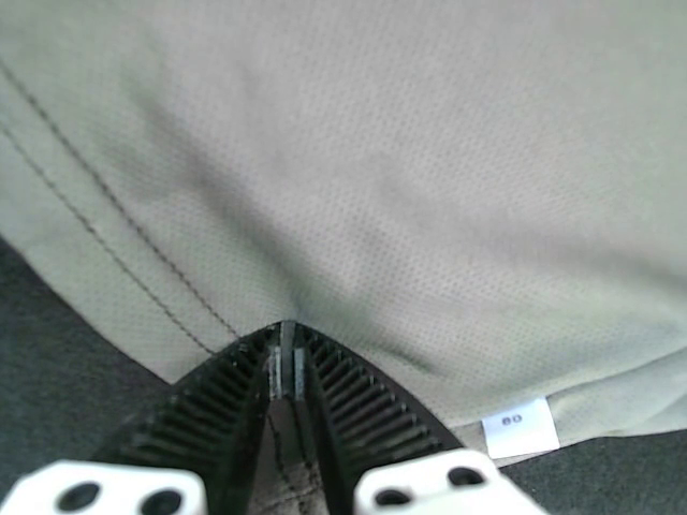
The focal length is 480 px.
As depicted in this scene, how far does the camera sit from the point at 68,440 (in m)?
0.142

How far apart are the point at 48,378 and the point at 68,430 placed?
0.056ft

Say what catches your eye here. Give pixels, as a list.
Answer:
- white tag (517,424)

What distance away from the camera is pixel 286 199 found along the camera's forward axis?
0.394 ft

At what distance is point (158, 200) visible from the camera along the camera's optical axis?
0.457ft

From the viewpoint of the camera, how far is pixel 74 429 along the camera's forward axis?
141 mm

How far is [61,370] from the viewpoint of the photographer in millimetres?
137

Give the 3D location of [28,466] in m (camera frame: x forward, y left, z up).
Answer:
(0.145, 0.094, -0.063)

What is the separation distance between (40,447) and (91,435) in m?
0.017

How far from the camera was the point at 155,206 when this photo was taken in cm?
14.0

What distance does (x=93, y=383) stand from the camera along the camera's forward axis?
13.8 cm

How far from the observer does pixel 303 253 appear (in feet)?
0.411

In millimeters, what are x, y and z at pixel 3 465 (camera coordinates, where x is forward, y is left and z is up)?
(145, 103, -63)
